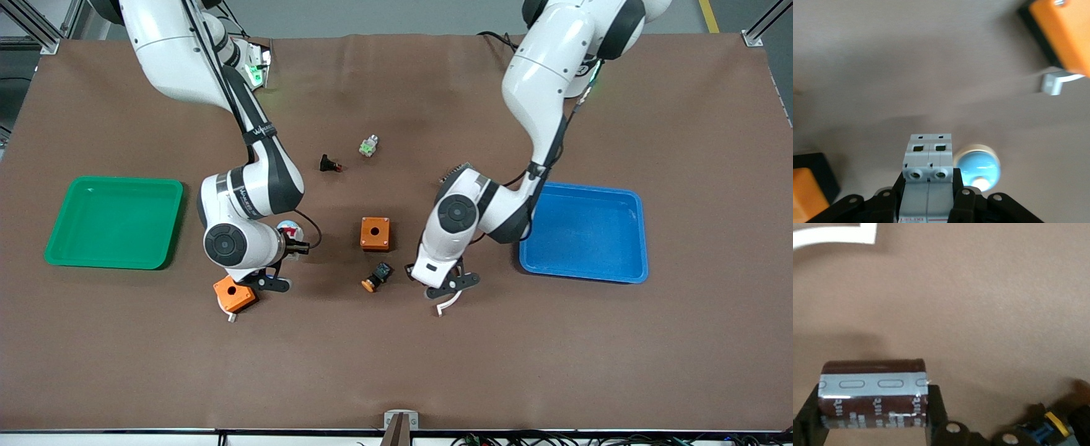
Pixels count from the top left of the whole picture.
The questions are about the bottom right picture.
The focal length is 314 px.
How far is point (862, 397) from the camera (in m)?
0.132
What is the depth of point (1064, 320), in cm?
19.3
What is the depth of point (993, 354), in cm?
19.3
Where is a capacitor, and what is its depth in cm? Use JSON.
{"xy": [873, 391], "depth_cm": 13.3}
